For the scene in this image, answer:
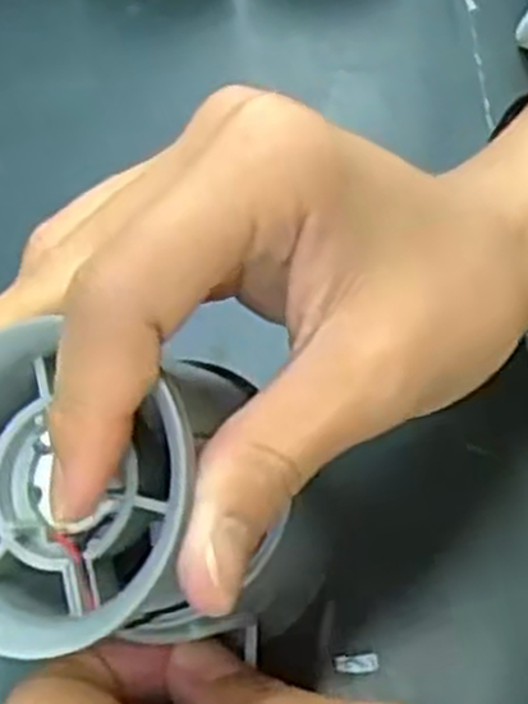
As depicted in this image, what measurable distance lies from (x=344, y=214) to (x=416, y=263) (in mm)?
18

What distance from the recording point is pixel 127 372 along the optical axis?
6.49 inches

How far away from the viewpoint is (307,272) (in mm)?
178

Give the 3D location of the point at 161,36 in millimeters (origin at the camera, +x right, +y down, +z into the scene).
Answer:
(-38, -118, 363)

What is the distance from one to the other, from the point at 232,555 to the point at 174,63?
0.236 metres

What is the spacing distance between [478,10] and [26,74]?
16.8 centimetres

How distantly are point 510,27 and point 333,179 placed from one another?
20.3cm

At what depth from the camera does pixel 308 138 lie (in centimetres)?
17.1

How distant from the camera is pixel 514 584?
268 mm

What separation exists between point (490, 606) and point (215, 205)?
0.500 ft

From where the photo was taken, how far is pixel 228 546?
0.167 metres

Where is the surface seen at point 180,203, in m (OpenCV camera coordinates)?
(-0.014, -0.025, 0.165)

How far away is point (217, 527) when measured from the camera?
0.167 m

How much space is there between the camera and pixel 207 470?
0.171 m

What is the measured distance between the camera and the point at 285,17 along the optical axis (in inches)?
14.29

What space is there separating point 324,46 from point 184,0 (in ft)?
0.192

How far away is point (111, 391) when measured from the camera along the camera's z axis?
16.5 cm

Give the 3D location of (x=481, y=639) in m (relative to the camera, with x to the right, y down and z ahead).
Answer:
(0.056, 0.073, 0.264)
